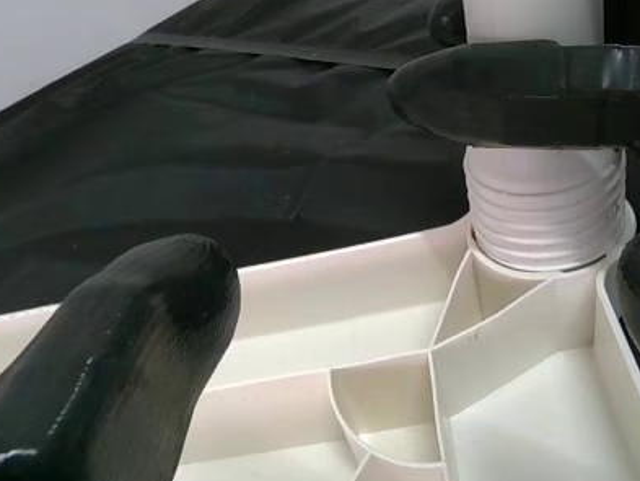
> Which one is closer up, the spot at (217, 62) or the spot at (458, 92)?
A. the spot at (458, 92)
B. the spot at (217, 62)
A
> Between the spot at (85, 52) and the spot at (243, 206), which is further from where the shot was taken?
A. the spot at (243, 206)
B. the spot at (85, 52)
B
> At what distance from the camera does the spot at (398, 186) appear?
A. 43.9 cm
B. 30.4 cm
B
